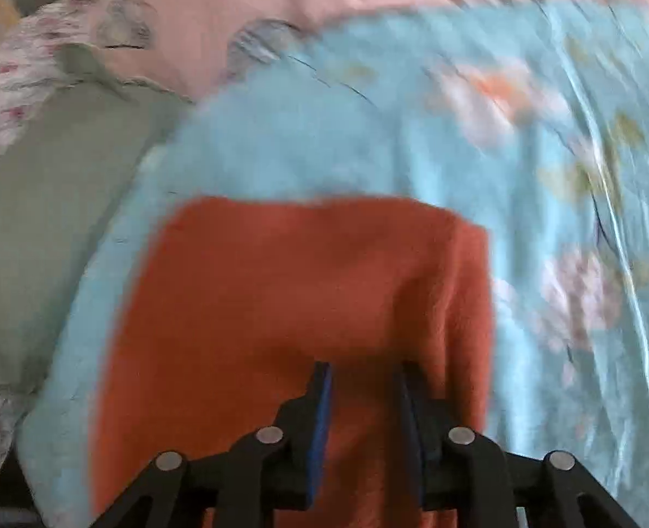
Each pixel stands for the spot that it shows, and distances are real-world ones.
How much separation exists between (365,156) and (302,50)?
0.768 ft

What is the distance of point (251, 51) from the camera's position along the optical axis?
391mm

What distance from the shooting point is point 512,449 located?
10.2 centimetres

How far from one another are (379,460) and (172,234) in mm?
200

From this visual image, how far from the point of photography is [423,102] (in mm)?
220

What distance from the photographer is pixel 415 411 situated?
0.083 meters

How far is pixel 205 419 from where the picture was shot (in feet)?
0.445

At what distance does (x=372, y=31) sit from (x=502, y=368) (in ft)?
1.095

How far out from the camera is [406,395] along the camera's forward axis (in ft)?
0.300

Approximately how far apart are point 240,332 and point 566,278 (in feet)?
0.508

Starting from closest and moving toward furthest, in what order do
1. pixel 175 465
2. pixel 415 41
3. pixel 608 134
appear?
1. pixel 175 465
2. pixel 608 134
3. pixel 415 41

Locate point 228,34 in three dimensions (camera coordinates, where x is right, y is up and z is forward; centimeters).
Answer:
(-13.9, 31.2, 36.8)

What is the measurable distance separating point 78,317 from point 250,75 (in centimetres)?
40.4

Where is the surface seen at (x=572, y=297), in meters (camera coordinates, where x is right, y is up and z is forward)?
(0.112, -0.013, 0.122)

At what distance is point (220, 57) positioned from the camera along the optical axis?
406mm

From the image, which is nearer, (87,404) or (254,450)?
(254,450)

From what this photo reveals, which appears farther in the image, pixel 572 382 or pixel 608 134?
pixel 608 134

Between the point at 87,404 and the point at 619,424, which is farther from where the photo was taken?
the point at 87,404

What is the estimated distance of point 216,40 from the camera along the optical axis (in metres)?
0.379

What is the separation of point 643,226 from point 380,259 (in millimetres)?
138

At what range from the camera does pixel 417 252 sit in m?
0.128

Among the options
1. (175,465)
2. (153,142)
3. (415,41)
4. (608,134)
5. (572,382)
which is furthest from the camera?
(153,142)

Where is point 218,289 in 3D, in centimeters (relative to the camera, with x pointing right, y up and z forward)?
(-5.6, -1.2, 17.1)
